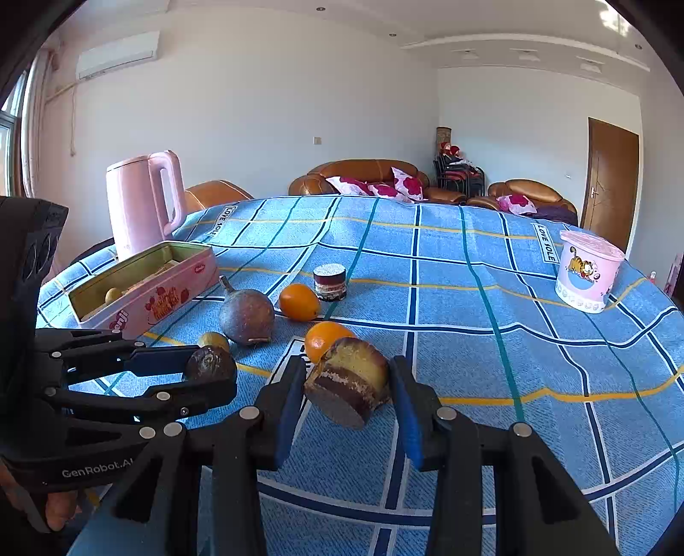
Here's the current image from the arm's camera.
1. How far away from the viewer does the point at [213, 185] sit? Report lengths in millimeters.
The distance between the lens and the point at [213, 185] is 1224 mm.
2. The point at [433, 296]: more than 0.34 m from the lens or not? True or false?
False.
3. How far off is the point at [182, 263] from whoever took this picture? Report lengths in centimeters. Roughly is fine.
Along the camera's viewing axis, the point at [182, 263] is 26 cm out.
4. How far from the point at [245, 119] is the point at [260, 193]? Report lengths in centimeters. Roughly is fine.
The estimated distance from the point at [245, 119] to the point at [260, 193] is 80 cm.
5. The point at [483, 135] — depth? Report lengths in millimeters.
The point at [483, 135] has a depth from the camera of 3194 mm.
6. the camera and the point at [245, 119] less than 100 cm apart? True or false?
False.
